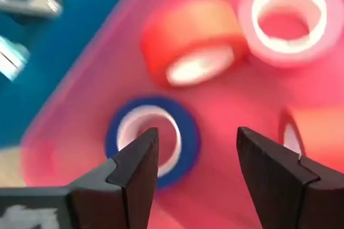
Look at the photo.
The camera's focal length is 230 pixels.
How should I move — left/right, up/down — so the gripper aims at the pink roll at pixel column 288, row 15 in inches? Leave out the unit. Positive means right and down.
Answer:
(+2.6, -2.2)
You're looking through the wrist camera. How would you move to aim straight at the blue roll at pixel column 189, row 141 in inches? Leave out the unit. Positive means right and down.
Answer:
(-0.2, +0.9)
